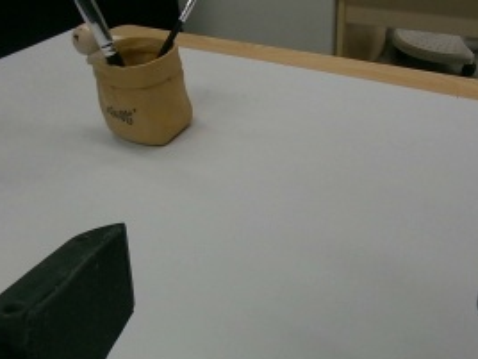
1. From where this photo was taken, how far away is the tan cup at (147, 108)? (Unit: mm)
about 334 mm
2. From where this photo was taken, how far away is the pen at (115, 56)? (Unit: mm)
about 330 mm
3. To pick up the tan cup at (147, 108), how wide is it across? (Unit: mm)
about 76 mm
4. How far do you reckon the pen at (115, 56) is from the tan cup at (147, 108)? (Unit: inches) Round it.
about 2 in
